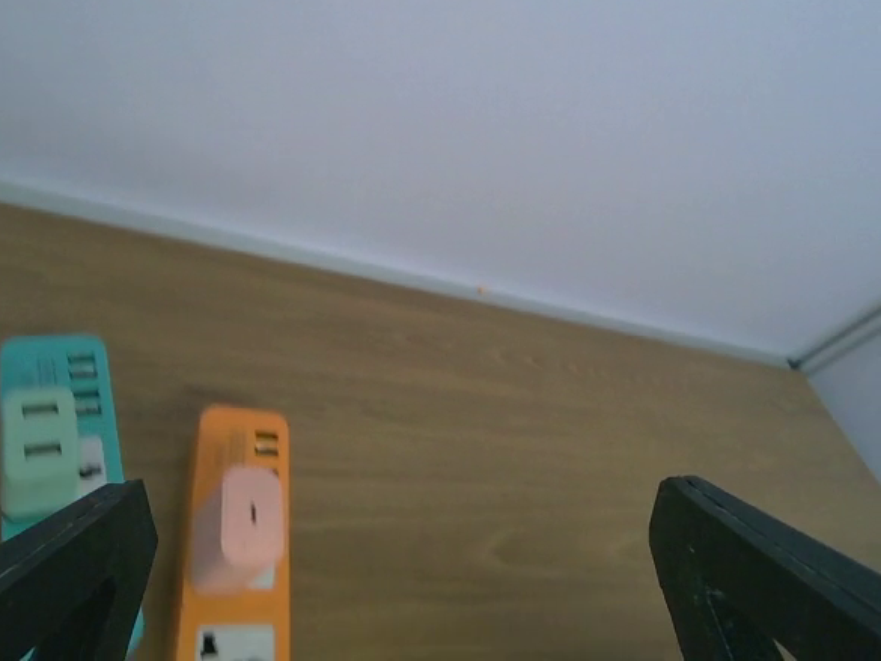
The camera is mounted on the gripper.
<question>If you cut the picture in two and binned the half with the orange plastic power strip, which half, right or left, did you bin?</question>
<answer>left</answer>
<question>One statement says the pink block-shaped adapter is right of the image centre; another says it is left. Which should be accepted, the first or the second?</question>
<answer>the second</answer>
<question>If you counted objects on each side of the photo's vertical midline, which side's count, left or right, would include the orange plastic power strip?</question>
<answer>left</answer>
<question>Which gripper side, left or right, should face away from the pink block-shaped adapter for a sideways push, as the camera sees it?</question>
<answer>right</answer>
